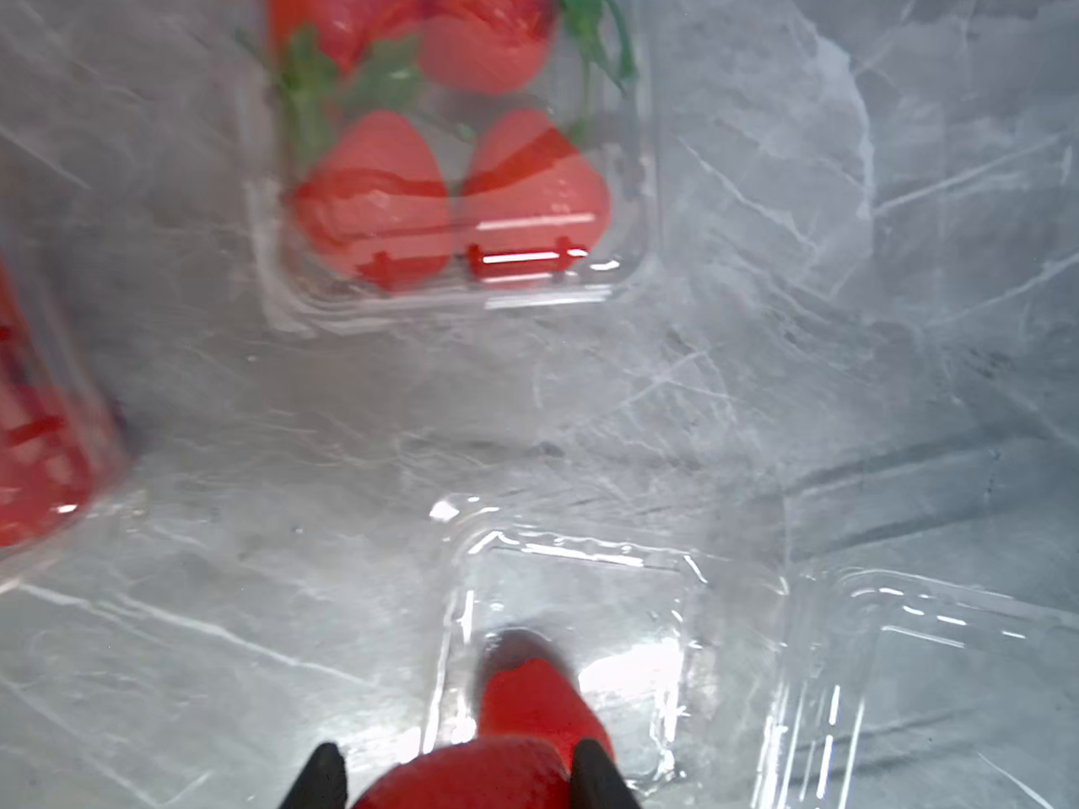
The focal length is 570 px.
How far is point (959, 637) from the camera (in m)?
0.19
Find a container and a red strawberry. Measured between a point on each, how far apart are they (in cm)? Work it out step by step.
Container: pixel (446, 158), depth ≈ 14.0 cm
Red strawberry: pixel (536, 200), depth ≈ 14.2 cm
Offset across the image ≈ 2.4 cm
Depth offset = 14.2 − 14.0 = 0.2 cm
Total distance = √(offset across the image² + depth offset²) = √(2.4² + 0.2²) = 2.4 cm
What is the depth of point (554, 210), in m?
0.14
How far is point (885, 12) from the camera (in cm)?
17.7
